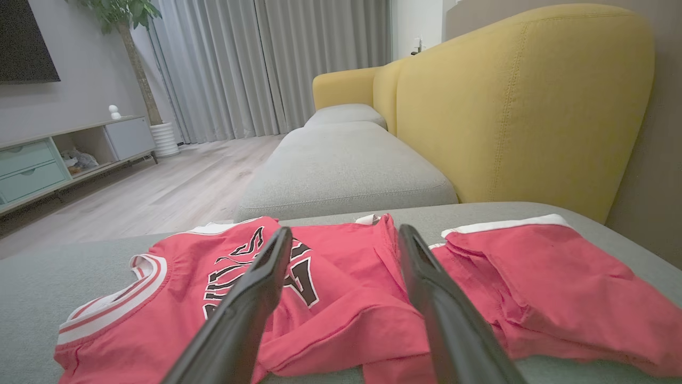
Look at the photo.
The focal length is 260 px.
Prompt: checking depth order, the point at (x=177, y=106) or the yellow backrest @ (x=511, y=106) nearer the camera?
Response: The yellow backrest @ (x=511, y=106).

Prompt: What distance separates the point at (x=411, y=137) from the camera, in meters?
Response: 1.171 meters or so.

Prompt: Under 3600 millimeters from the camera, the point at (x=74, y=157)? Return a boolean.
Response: True

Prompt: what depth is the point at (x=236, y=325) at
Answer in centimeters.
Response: 6.8 centimeters or so.

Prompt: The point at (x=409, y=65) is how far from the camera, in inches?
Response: Somewhere near 47.8 inches.

